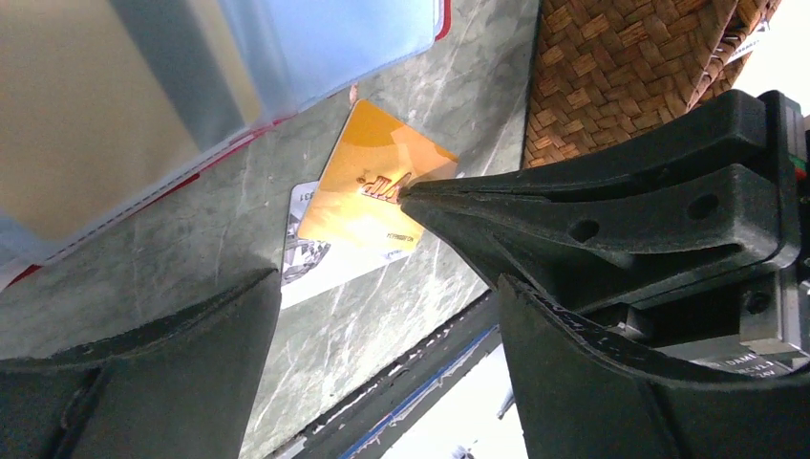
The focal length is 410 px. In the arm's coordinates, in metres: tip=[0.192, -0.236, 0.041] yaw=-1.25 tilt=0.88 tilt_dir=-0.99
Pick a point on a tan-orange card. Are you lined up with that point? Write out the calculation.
Tan-orange card: pixel (386, 158)
Spot straight below the gripper: (328, 242)
Offset right in the picture ≈ 0.033 m
Offset up in the picture ≈ 0.025 m
Picture right, in the arm's axes = (cos(yaw), sin(yaw)) = (cos(-1.25), sin(-1.25)) = (0.315, -0.949)
Picture up, in the arm's axes = (-sin(yaw), cos(yaw)) = (0.949, 0.315)
Move = offset right × picture right + offset up × picture up = 0.033 × (0.315, -0.949) + 0.025 × (0.949, 0.315) = (0.034, -0.023) m
Goal = tip + move = (0.192, -0.236) + (0.034, -0.023) = (0.226, -0.259) m
Length of the move = √(0.034² + (-0.023)²) = 0.041 m
Lined up (within 0.02 m)? 0.041 ≥ 0.02, so no
